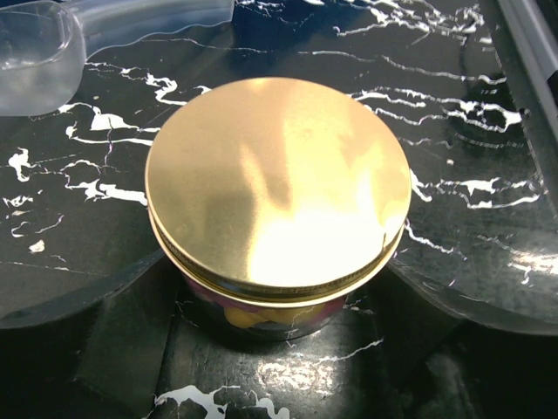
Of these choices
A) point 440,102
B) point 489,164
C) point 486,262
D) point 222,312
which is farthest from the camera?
point 440,102

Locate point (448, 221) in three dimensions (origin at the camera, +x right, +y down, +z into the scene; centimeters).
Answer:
(8.7, 0.4, 17.6)

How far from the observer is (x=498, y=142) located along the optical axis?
0.206 meters

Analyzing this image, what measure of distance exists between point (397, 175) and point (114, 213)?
0.435 feet

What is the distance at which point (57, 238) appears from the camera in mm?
157

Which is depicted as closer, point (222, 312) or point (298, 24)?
point (222, 312)

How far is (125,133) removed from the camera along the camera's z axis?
0.192 meters

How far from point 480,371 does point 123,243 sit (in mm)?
147

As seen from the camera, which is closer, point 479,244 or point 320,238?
point 320,238

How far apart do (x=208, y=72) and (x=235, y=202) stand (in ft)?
0.521

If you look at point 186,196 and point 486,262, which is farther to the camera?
point 486,262

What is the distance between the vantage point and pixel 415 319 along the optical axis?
95mm

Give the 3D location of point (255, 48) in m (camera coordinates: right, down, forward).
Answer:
(-0.017, -0.116, 0.239)

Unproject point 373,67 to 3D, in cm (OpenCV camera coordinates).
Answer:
(6.5, -10.1, 23.6)

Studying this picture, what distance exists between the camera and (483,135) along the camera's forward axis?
0.209 metres

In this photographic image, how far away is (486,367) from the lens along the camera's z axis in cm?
6.5

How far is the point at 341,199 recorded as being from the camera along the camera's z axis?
0.100 m

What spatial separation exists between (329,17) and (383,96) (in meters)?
0.093

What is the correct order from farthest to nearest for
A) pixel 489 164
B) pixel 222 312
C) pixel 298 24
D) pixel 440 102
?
pixel 298 24 > pixel 440 102 > pixel 489 164 > pixel 222 312

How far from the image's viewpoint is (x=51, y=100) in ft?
0.593

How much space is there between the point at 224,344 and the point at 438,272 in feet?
0.340

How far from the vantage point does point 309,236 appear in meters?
0.093
